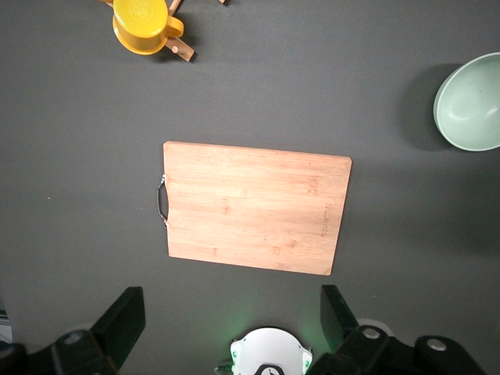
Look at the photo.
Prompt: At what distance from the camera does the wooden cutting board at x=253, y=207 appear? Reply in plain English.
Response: 563 mm or so.

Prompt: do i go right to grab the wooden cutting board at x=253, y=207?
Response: yes

